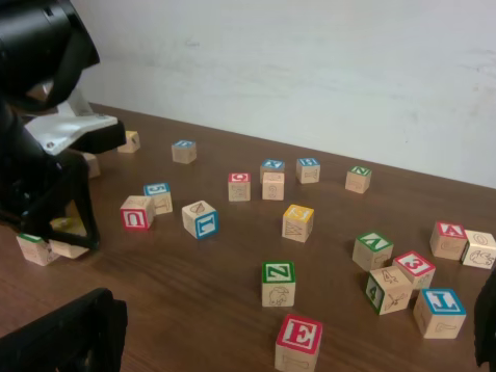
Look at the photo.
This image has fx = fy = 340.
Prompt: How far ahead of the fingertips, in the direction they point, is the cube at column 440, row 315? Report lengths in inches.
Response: 6

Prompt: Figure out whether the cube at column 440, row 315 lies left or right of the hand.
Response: right

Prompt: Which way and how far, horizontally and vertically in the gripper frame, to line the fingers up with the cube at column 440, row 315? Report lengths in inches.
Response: right by 5, down by 6

